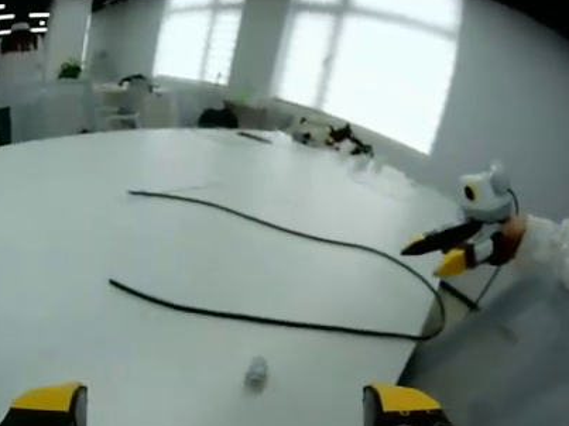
The estimated depth of point (137, 244) from the camera is 1.4 ft.
Subtracting the depth of point (218, 241) from that of point (247, 86) gives 8.3 ft.
The photo places point (379, 51) at a depth of 7.4 ft.
Of point (408, 343) and point (153, 11), the one sitting further away is point (153, 11).
